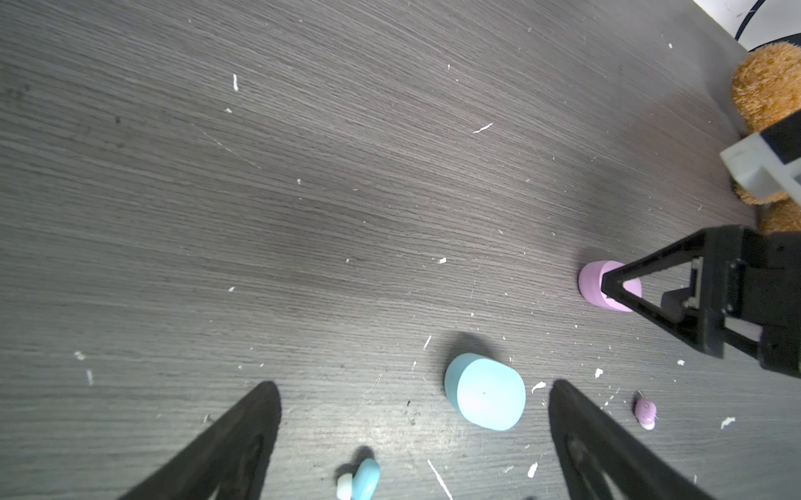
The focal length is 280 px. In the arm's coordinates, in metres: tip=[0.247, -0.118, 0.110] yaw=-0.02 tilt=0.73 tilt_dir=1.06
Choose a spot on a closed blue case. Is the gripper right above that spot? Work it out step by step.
Closed blue case: pixel (484, 392)
Going straight down, the gripper lands at: (350, 345)
Gap right in the picture ≈ 0.085 m
Gap up in the picture ≈ -0.029 m
Picture right, in the arm's axes = (cos(yaw), sin(yaw)) = (cos(-0.02), sin(-0.02)) = (1.000, -0.020)
Picture up, in the arm's axes = (-sin(yaw), cos(yaw)) = (0.020, 1.000)
Move = gap right × picture right + gap up × picture up = 0.085 × (1.000, -0.020) + (-0.029) × (0.020, 1.000) = (0.084, -0.031) m
Goal = tip + move = (0.247, -0.118) + (0.084, -0.031) = (0.331, -0.149) m
Length of the move = √(0.084² + (-0.031)²) = 0.090 m
Lined up (within 0.02 m)? 0.090 ≥ 0.02, so no
